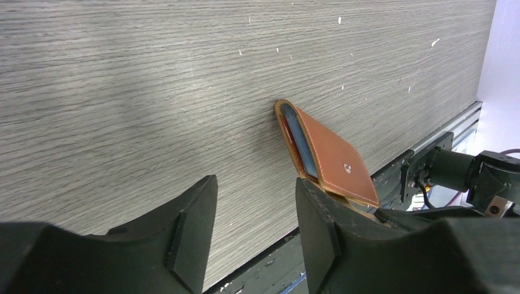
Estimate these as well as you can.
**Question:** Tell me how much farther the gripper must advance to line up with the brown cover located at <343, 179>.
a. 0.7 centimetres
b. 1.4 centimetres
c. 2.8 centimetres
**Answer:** c. 2.8 centimetres

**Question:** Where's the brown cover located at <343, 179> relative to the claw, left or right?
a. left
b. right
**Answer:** b. right

